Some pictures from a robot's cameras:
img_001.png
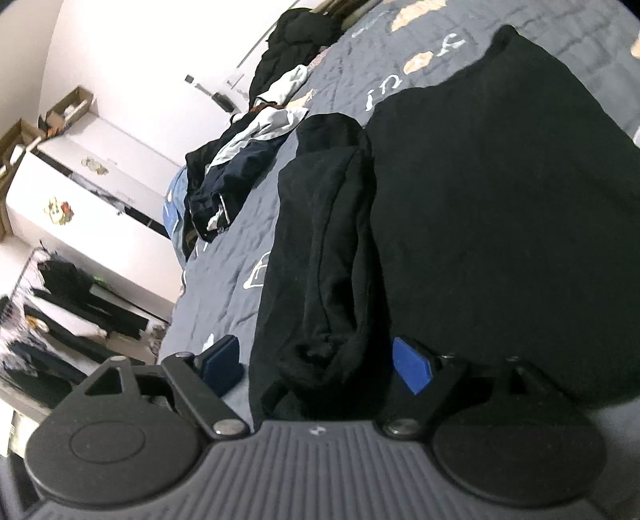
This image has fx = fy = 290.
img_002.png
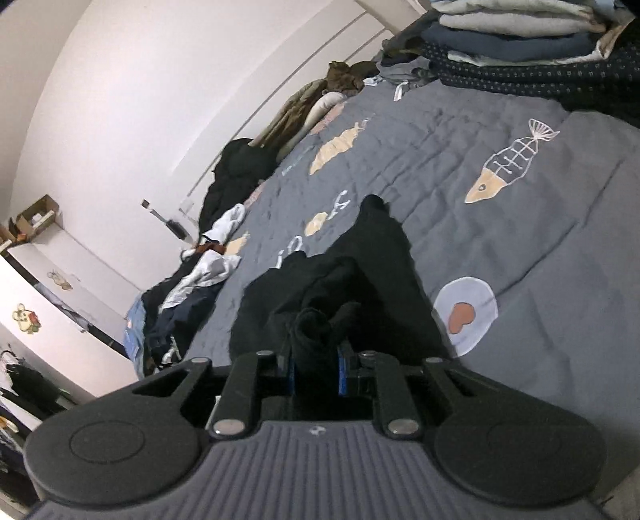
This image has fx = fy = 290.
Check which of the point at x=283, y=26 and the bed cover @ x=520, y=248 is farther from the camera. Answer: The point at x=283, y=26.
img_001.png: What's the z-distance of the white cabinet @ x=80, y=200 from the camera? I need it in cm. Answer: Roughly 146.8cm.
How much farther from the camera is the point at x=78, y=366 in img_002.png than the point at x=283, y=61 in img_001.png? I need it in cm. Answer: 29.5cm.
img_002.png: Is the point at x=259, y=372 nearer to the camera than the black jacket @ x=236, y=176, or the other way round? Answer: The point at x=259, y=372.
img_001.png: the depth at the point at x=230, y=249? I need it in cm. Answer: Roughly 55.5cm.
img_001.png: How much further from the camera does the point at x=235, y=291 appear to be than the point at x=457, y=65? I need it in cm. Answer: Roughly 15.9cm.
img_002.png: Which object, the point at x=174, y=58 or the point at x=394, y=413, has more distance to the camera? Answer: The point at x=174, y=58.
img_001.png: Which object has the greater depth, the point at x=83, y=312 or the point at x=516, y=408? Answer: The point at x=83, y=312.
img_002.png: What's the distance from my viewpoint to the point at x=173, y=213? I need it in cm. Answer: Roughly 201.6cm.
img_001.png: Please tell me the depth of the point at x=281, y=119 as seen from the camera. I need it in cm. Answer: Roughly 65.6cm.
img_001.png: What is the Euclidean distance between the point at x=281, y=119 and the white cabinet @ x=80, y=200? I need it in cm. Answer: Roughly 167.8cm.
